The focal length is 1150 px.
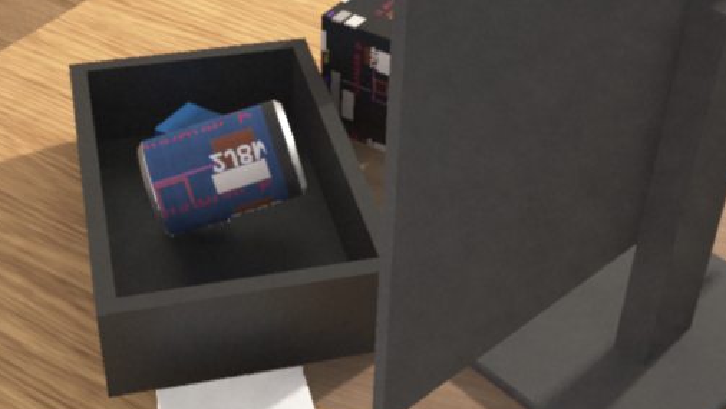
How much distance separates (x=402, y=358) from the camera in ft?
1.968

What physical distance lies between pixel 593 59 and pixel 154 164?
0.354 metres

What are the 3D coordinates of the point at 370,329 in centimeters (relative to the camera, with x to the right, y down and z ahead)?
(0.5, 8.5, 78.7)

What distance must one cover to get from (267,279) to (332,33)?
275mm

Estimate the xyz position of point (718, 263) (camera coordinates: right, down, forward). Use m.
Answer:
(0.266, 0.044, 0.870)

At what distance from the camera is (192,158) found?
0.817m

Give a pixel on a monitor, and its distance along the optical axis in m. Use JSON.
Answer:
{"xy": [623, 91], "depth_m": 0.629}

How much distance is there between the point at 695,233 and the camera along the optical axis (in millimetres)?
733

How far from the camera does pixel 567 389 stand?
2.520ft

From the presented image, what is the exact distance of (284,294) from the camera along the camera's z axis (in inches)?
29.36

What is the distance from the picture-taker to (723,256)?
0.892 m

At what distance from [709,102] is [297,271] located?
27.8 centimetres

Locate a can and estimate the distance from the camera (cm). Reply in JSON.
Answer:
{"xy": [221, 168], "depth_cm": 81.6}

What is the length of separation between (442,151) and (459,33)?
61 mm

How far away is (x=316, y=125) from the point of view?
0.916m

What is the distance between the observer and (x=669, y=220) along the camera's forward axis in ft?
2.336
